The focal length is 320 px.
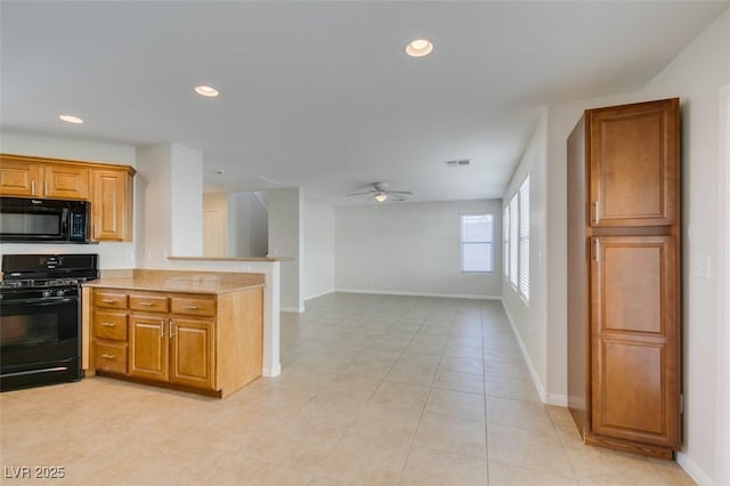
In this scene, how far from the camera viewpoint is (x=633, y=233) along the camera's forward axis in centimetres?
205

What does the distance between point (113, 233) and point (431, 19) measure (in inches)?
149

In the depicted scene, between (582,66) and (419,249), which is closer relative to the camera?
(582,66)

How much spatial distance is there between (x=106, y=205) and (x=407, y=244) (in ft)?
21.8

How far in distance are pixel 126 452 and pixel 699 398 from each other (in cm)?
350

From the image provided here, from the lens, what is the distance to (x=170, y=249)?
3.65 m

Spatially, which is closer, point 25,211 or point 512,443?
point 512,443

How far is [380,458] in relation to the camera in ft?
6.70

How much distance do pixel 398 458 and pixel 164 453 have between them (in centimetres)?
150

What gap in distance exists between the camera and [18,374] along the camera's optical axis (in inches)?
115

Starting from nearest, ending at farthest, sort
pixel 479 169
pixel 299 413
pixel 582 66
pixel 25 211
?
1. pixel 582 66
2. pixel 299 413
3. pixel 25 211
4. pixel 479 169

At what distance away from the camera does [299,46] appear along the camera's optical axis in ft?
6.19

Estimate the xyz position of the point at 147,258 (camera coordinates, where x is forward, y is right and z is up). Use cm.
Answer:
(372, -251, -18)

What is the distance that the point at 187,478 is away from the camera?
1844 millimetres

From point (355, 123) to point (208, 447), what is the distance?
9.41 feet

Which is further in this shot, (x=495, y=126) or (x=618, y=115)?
(x=495, y=126)

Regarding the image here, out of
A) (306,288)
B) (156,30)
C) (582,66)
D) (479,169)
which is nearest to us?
(156,30)

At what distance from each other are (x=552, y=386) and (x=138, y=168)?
16.0ft

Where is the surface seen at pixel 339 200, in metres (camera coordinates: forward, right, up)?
(8.20, -0.65, 1.09)

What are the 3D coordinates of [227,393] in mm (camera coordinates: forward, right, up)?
(2879, -1228, -1340)

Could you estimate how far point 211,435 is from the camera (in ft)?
7.47

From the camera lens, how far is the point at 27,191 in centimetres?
320

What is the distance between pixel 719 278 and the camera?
172cm
